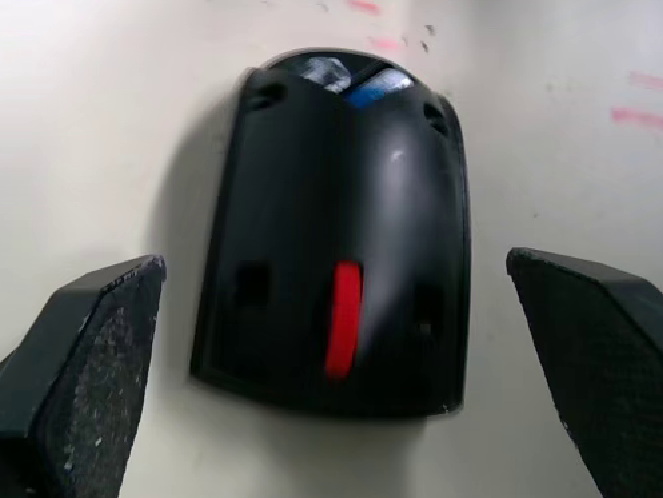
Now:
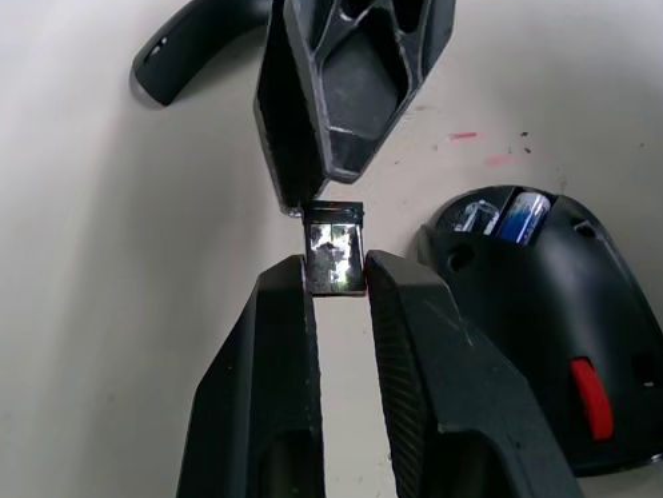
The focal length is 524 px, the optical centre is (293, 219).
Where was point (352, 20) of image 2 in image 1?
moved
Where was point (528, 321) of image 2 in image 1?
[312, 198]
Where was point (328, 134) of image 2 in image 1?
moved
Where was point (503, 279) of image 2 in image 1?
[307, 140]
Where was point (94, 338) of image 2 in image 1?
out of view
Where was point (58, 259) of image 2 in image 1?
out of view
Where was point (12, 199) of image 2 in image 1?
out of view
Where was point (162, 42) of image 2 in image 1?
out of view
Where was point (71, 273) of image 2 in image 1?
out of view
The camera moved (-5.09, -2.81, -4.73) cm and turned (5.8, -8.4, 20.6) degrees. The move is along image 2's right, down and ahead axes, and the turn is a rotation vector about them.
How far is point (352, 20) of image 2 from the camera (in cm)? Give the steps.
Same point in image 1: it moved, so can't triangulate
Estimated depth ≈ 8.1 cm
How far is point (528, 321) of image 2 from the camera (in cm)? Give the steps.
Same point in image 1: (312, 198)
Lens distortion: small
With the camera's turn undone = (312, 198) rotated by (-5.8, 8.4, -20.6) degrees = (389, 231)
Disparity in x = 389 - 528 = -139 px
Pixels from centre = 389 - 293 = 96 px
Depth = (focal length · move right - pixels from centre · move ahead) / disparity = (524 · (-5.09) - 96 · (-4.73)) / (-139) = (-2667.16 - (-454.08)) / (-139) = -2213.08 / (-139) = 15.9 cm
